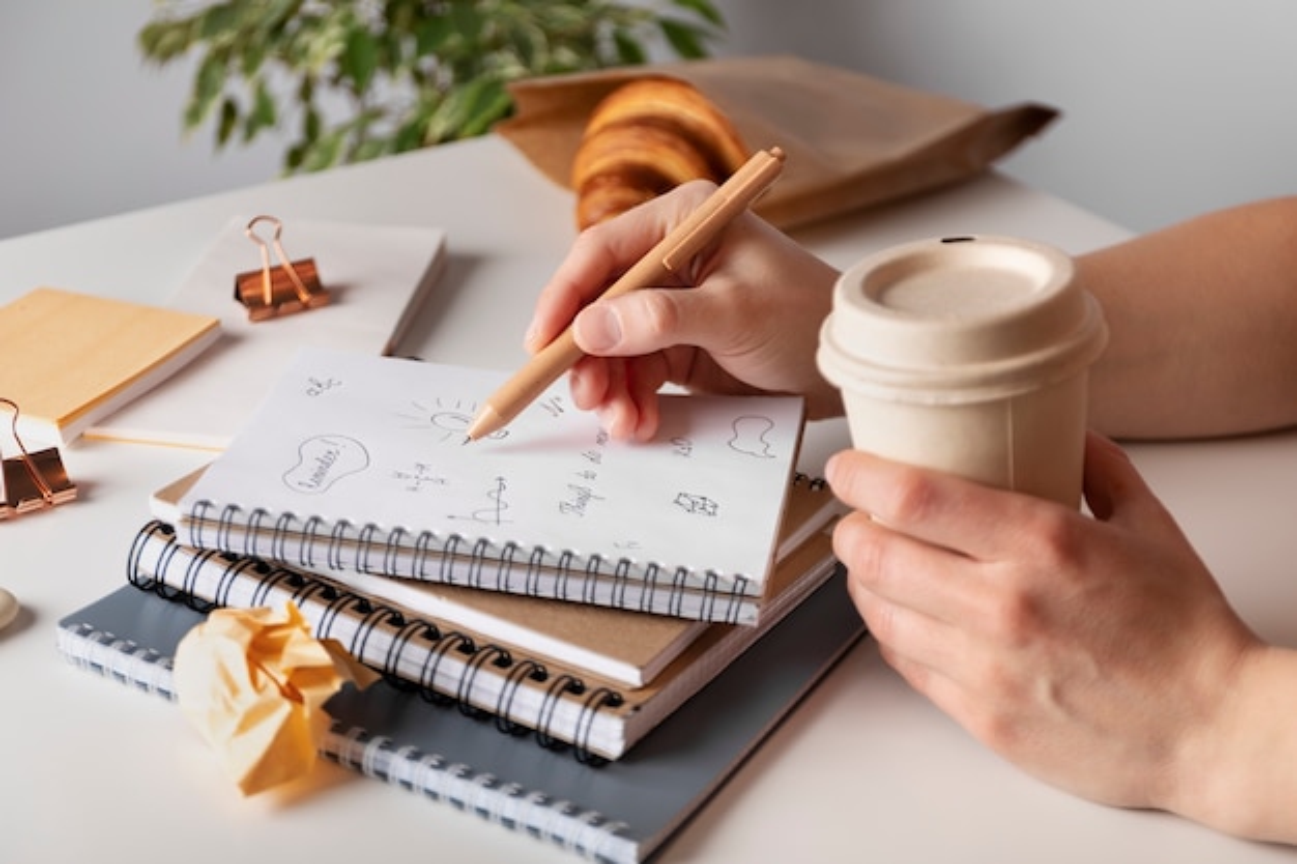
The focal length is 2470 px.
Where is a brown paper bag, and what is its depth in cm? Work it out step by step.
Position in the image: (798, 119)
Opposite edges: (496, 127), (1043, 127)
Size in pixels = 1043 − 496 = 547 px
Actual size ≈ 27.4 cm
Distance = focal length × actual size ÷ size in pixels = 2470 × 27.4 ÷ 547 = 123.7 cm
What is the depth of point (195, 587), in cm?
83.6
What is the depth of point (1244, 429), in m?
0.959
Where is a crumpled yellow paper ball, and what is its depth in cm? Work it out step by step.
Position in the image: (262, 690)
Opposite edges: (233, 610), (291, 780)
Size in pixels = √((291 − 233)² + (780 − 610)²) = 180 px
Actual size ≈ 5.6 cm
Distance = focal length × actual size ÷ size in pixels = 2470 × 5.6 ÷ 180 = 76.8 cm
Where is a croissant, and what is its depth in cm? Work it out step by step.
Position in the image: (649, 146)
Opposite edges: (572, 183), (724, 112)
Size in pixels = √((724 − 572)² + (183 − 112)²) = 168 px
Actual size ≈ 7.8 cm
Distance = focal length × actual size ÷ size in pixels = 2470 × 7.8 ÷ 168 = 114.7 cm
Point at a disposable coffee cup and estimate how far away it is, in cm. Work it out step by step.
Position in the image: (968, 359)
Opposite edges: (836, 291), (1084, 421)
Size in pixels = √((1084 − 836)² + (421 − 291)²) = 280 px
Actual size ≈ 8.2 cm
Distance = focal length × actual size ÷ size in pixels = 2470 × 8.2 ÷ 280 = 72.3 cm
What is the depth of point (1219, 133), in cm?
160.7
